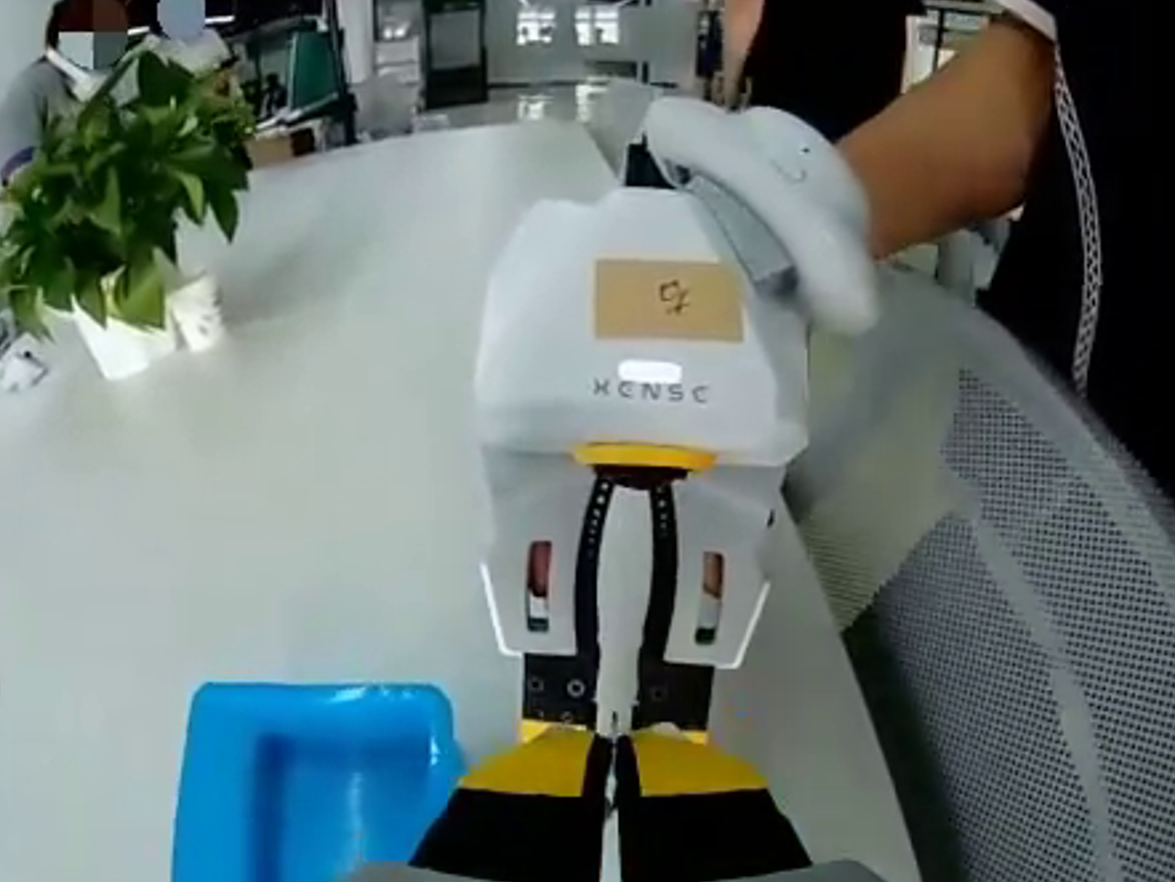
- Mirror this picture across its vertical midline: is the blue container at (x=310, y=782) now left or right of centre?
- right
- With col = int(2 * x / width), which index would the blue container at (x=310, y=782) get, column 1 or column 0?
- column 0
